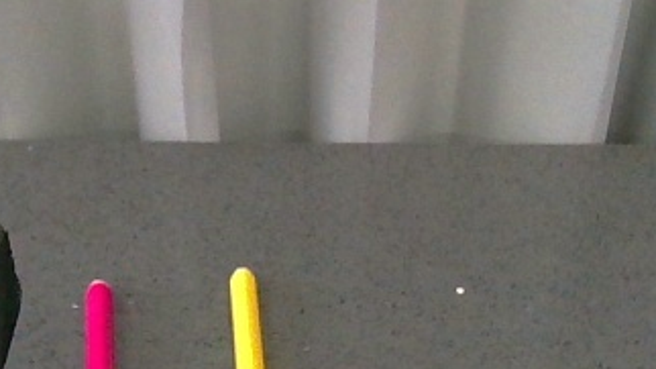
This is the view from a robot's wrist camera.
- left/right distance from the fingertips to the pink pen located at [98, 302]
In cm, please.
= left by 11.1
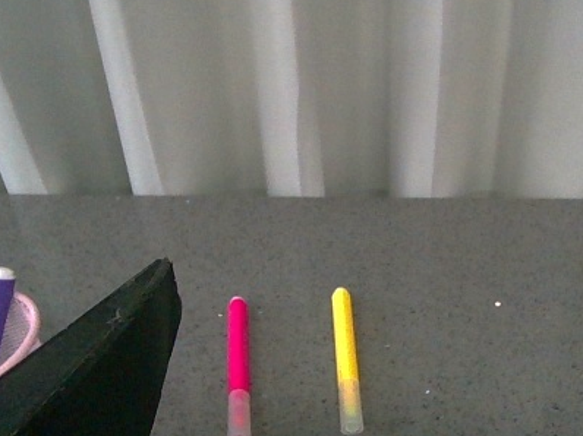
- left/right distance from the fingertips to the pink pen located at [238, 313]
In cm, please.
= left by 11.1
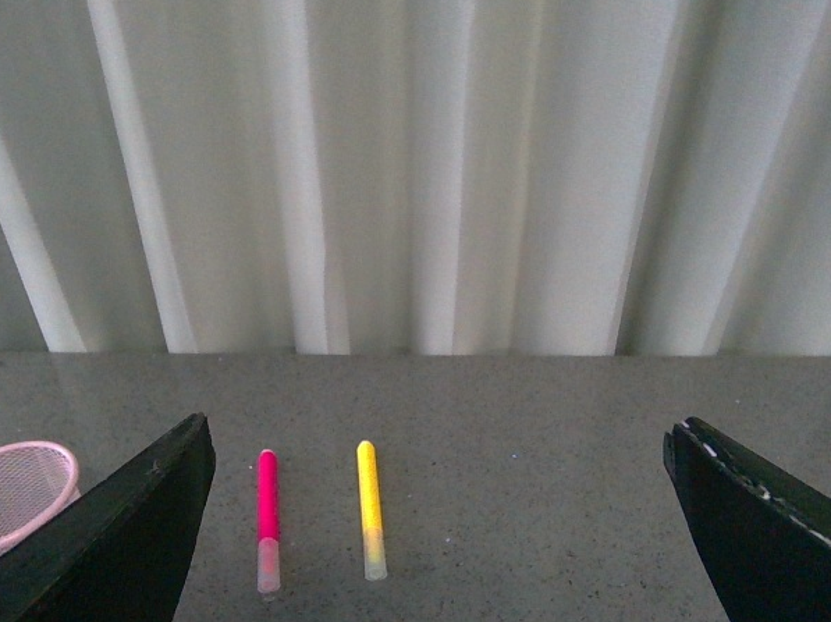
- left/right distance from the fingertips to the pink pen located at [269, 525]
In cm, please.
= left by 9.9
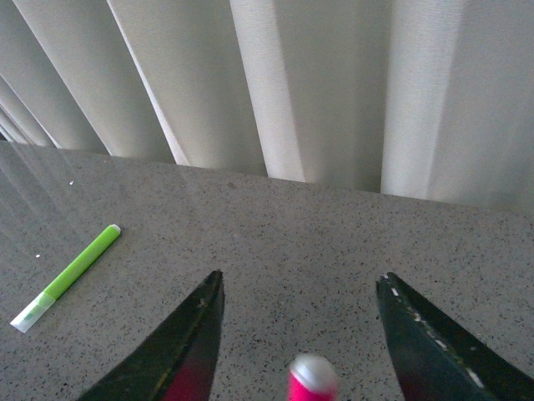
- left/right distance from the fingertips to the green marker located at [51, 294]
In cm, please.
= left by 22.2
